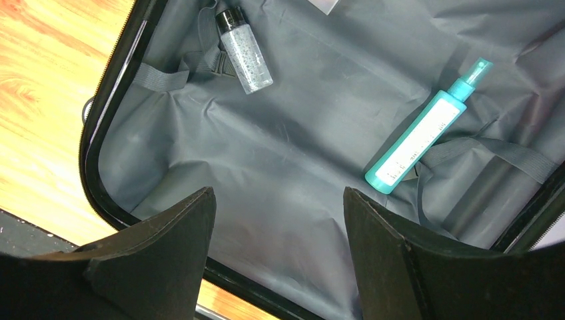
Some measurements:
[request] From the wrist camera, does the teal spray bottle at [419, 137] show up left or right of the gripper?
(A) left
(B) right
[reply] B
[request] Looking down the gripper's axis, how far ahead of the tips is the teal spray bottle at [419, 137]?
(A) 8.8 cm
(B) 14.2 cm
[reply] B
